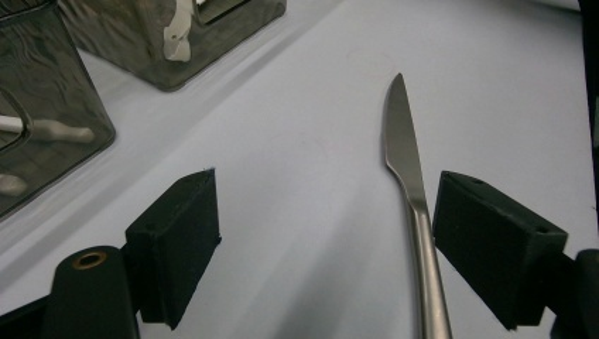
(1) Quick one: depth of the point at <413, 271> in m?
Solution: 0.147
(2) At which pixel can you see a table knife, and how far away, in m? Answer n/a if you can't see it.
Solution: <406, 154>, 0.187 m
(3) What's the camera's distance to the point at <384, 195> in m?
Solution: 0.172
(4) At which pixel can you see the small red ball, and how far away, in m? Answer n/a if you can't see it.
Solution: n/a
